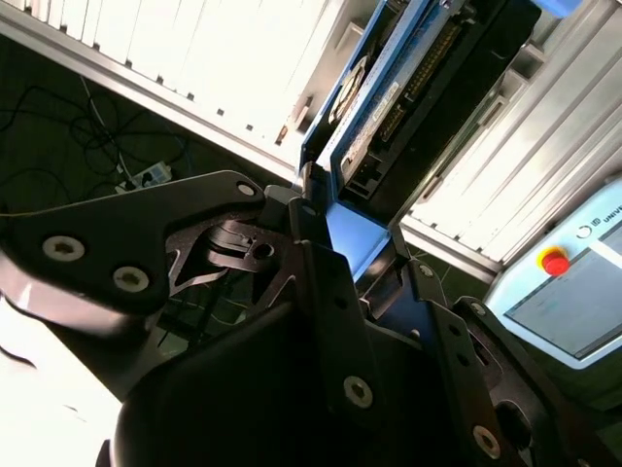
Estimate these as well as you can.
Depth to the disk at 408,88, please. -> It's roughly 0.124 meters from the lens.
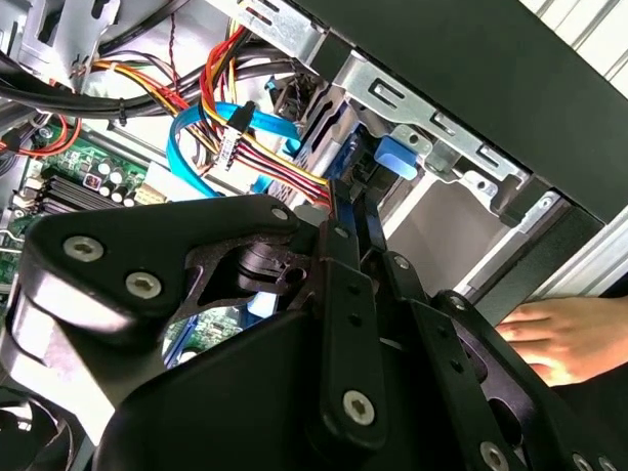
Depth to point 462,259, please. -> It's roughly 0.195 meters from the lens.
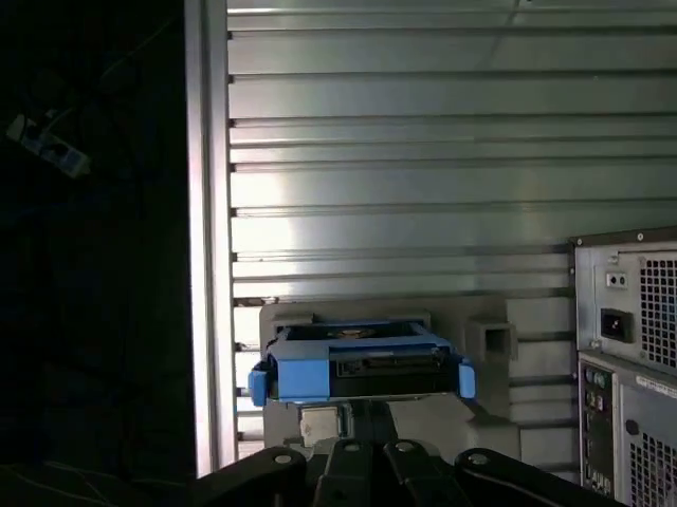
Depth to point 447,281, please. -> It's roughly 0.375 meters from the lens.
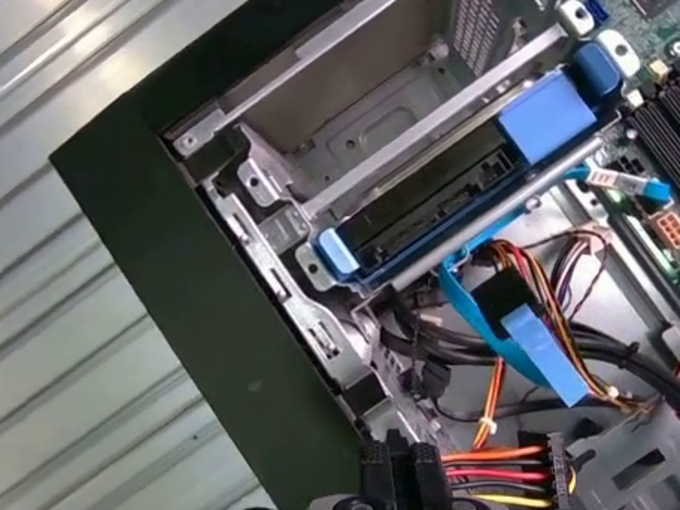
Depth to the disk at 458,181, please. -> It's roughly 0.203 meters from the lens.
